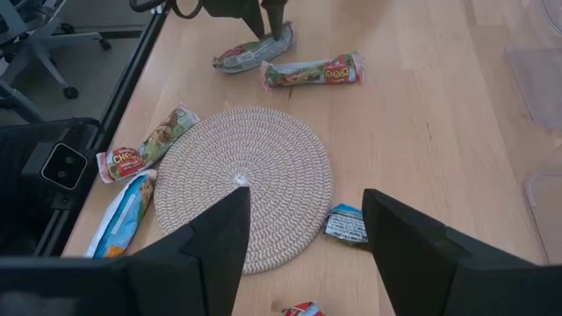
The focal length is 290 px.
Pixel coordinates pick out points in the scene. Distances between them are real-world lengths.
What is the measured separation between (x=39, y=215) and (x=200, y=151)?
0.678 ft

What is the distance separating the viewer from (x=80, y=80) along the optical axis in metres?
1.72

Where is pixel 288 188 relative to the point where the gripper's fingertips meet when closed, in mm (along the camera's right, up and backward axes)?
(-2, -14, -195)

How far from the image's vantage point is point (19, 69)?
178.3 centimetres

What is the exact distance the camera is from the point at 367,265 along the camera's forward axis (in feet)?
0.87

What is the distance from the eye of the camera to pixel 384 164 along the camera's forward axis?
1.020 feet

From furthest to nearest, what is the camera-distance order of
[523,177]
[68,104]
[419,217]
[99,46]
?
1. [99,46]
2. [68,104]
3. [523,177]
4. [419,217]

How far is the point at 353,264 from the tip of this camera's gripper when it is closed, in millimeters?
186

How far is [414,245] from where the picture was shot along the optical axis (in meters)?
0.07

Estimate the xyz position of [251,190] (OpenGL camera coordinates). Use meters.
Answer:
(-0.031, -0.035, -0.307)

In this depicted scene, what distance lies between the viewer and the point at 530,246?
256 millimetres

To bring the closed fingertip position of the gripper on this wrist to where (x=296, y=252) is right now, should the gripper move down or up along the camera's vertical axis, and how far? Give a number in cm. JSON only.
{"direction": "down", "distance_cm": 7.2}

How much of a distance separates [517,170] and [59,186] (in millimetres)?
487

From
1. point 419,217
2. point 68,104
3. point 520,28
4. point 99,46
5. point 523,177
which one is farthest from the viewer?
point 99,46

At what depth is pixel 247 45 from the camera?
0.39 m

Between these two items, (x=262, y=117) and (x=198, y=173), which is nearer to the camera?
(x=198, y=173)

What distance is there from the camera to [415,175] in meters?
0.30

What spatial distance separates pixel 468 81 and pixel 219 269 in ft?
1.29

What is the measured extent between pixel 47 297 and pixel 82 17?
2.65m

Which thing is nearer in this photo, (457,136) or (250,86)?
(457,136)

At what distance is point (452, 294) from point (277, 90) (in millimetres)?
343

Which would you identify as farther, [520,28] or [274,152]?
[520,28]

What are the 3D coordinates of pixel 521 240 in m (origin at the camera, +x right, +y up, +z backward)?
(0.220, -0.076, -0.259)

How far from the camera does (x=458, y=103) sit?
13.27 inches

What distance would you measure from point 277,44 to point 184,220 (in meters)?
0.26

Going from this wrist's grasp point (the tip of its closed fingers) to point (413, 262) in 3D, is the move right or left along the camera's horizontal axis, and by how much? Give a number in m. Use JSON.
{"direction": "right", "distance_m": 0.023}

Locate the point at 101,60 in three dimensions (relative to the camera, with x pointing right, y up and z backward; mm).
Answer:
(-1130, 616, -1786)
